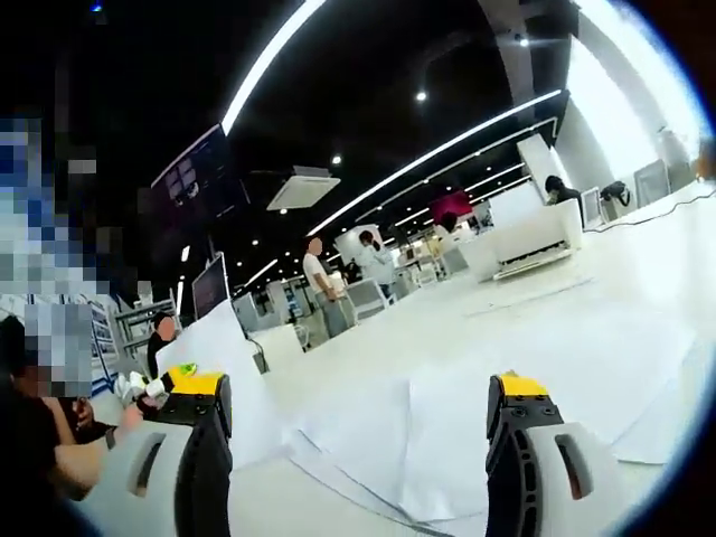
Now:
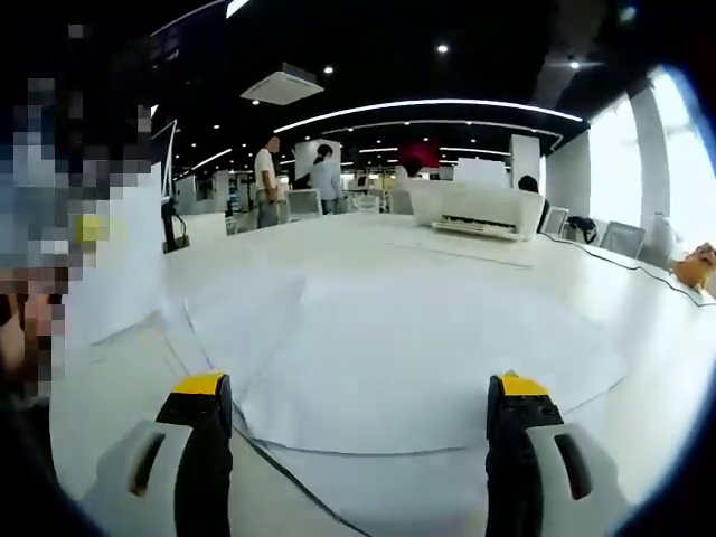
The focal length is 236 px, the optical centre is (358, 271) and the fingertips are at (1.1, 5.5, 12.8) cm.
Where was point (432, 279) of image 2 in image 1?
[515, 339]
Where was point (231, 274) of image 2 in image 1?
[333, 392]
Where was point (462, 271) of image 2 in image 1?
[538, 318]
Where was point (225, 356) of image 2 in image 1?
[363, 467]
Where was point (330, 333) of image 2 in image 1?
[448, 422]
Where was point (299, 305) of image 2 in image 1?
[411, 404]
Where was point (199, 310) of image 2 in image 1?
[319, 432]
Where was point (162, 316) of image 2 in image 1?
[282, 443]
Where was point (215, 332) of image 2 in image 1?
[345, 448]
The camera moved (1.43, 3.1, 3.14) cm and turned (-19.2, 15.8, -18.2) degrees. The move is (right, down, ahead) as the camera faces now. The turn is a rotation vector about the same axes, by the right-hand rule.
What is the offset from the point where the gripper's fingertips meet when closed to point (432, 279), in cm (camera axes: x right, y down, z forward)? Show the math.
In image 1: (515, 339)
Lens distortion: too large to triangulate
Depth ≈ 28.2 cm
Right of the camera ≈ 9.1 cm
Down from the camera ≈ 0.9 cm
Offset = (right, down, depth) - fingertips = (9.1, 0.9, 28.2) - (1.1, 5.5, 12.8) = (8.0, -4.6, 15.4) cm
Would the fingertips close on that exact spot? no
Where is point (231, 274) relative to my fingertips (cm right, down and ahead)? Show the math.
In image 1: (333, 392)
Lens distortion: too large to triangulate
Depth ≈ 29.6 cm
Right of the camera ≈ -17.9 cm
Down from the camera ≈ 0.4 cm
Offset = (right, down, depth) - fingertips = (-17.9, 0.4, 29.6) - (1.1, 5.5, 12.8) = (-19.0, -5.1, 16.8) cm
Would the fingertips close on that exact spot? no
